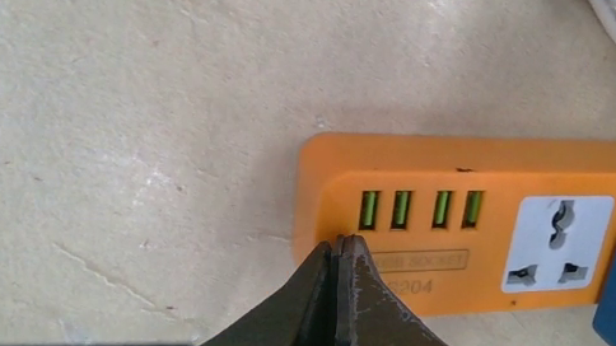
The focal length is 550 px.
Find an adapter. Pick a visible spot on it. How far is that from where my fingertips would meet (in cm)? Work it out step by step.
Where the fingertips would meet: pixel (339, 243), depth ~ 14.8 cm
Adapter: pixel (485, 215), depth ~ 15.9 cm
Ahead = object depth - fingertip depth = 15.9 - 14.8 = 1.1 cm
Right of the fingertips ~ 4.2 cm
Down from the fingertips ~ -0.6 cm
Total distance = sqrt(ahead**2 + right**2 + down**2) = sqrt(1.1**2 + 4.2**2 + (-0.6)**2) = 4.4 cm
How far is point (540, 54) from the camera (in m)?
0.182
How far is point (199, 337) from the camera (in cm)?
18.4
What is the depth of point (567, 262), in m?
0.175
